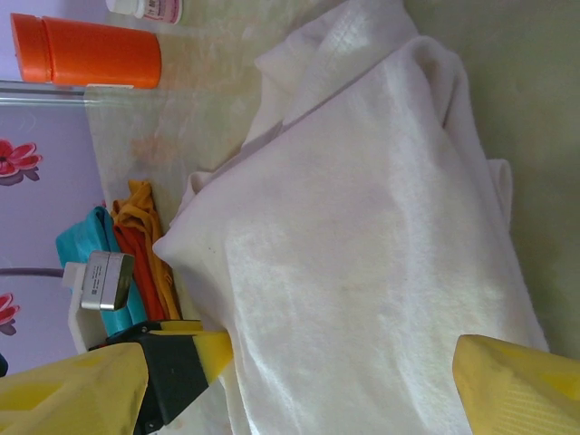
Is the cloth @ (x=347, y=246) found on the right side of the jaws from the camera's view? Answer yes or no. Answer: Yes.
Depth of the orange bottle from the viewer in m? Just the number. Answer: 0.281
Is the target, the orange bottle, left or right of where the fingers are? Answer: left
Teleop check: in the wrist view, should I jog up or down to line up with the orange bottle, and how far in m? Just the number. Count up as positive. Answer: 0.076
